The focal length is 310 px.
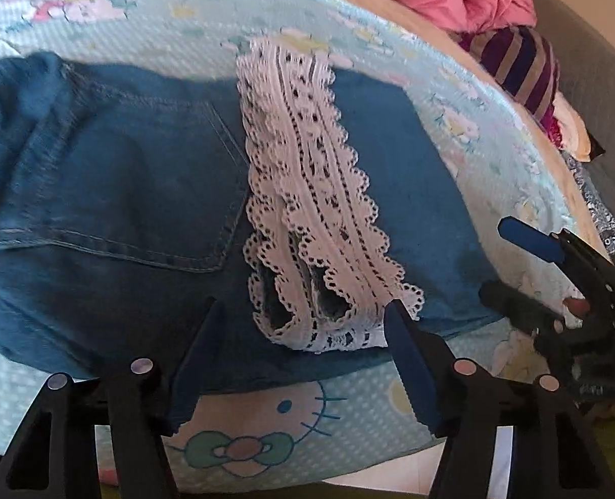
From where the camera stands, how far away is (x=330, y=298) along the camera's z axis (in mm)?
131

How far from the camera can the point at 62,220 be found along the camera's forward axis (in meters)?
0.09

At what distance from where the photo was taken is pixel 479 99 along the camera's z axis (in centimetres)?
46.0

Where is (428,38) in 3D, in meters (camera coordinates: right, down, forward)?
(0.284, -0.485, 0.556)

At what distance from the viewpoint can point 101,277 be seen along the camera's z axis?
9.7cm

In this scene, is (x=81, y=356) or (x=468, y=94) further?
(x=468, y=94)

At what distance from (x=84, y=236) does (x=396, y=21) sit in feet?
2.24

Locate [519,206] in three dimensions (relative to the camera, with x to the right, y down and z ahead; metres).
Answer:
(0.274, -0.050, 0.329)

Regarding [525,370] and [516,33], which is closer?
[525,370]

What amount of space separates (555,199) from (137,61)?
0.67 m

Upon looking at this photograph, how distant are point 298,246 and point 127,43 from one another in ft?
0.69

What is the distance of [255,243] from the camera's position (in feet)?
0.45

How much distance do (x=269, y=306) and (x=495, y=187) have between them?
0.32 metres

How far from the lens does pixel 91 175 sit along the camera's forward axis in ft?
0.35

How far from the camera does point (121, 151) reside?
0.400 feet

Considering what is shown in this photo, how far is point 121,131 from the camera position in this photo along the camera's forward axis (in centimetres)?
12.6

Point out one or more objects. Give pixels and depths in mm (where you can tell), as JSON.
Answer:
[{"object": "pale blue cartoon-cat bedsheet", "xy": [256, 425], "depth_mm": 123}, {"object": "white lace leg cuffs", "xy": [308, 158]}]
